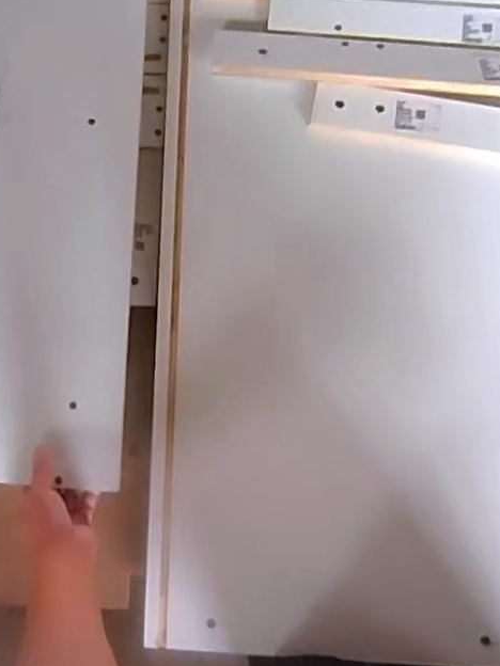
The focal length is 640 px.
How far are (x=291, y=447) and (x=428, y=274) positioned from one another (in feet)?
0.95

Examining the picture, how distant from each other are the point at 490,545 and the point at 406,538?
103 millimetres

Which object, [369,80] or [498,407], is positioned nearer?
[369,80]

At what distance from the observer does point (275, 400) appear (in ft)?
2.81

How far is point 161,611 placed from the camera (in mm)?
777

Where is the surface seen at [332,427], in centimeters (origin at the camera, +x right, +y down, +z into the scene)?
(10.1, 12.1, 86.9)

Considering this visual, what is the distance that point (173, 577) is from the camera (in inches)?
30.81

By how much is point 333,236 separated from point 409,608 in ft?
1.53

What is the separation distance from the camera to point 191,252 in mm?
803

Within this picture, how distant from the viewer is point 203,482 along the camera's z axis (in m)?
0.81

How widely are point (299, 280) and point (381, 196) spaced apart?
0.486ft

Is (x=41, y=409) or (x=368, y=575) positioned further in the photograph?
(x=368, y=575)

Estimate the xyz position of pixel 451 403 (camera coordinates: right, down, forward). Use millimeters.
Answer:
(255, 90, 899)

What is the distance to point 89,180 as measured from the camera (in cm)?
75.0

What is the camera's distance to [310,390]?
86.8cm

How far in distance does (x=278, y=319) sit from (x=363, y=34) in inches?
14.79

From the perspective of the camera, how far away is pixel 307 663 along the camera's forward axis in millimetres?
841

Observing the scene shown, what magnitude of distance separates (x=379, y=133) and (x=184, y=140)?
24.4 cm

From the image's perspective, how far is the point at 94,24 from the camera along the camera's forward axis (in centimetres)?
75.2

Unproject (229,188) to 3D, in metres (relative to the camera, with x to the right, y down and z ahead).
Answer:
(-0.030, -0.186, 0.812)
